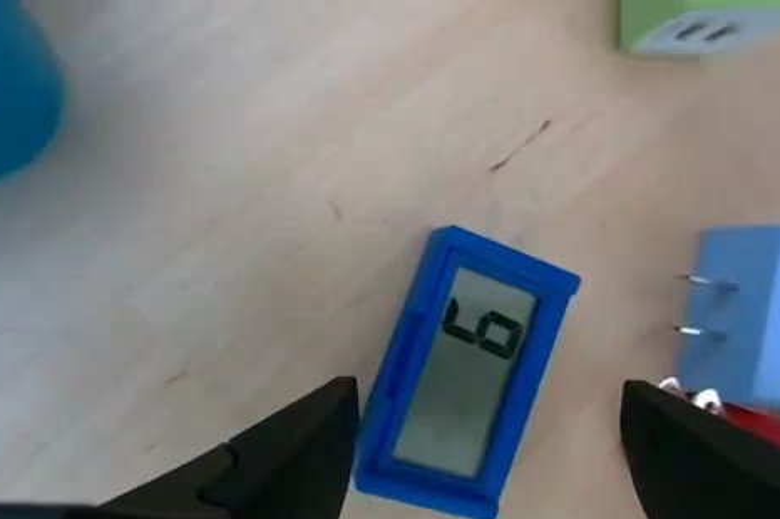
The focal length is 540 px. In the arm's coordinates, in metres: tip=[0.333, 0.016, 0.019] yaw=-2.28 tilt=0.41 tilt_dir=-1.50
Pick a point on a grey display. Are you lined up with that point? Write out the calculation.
Grey display: pixel (466, 369)
Where the gripper would land: (455, 383)
Error right in the picture ≈ 0.002 m
Error up in the picture ≈ 0.003 m
Picture right, in the arm's axes = (cos(yaw), sin(yaw)) = (cos(-2.28), sin(-2.28)) = (-0.651, -0.759)
Picture up, in the arm's axes = (-sin(yaw), cos(yaw)) = (0.759, -0.651)
Move = error right * picture right + error up * picture up = 0.002 * (-0.651, -0.759) + 0.003 * (0.759, -0.651) = (0.001, -0.003) m
New position = tip + move = (0.333, 0.016) + (0.001, -0.003) = (0.334, 0.013) m
Length of the move = sqrt(0.001^2 + (-0.003)^2) = 0.003 m
Lined up (within 0.02 m)? 0.003 < 0.02, so yes
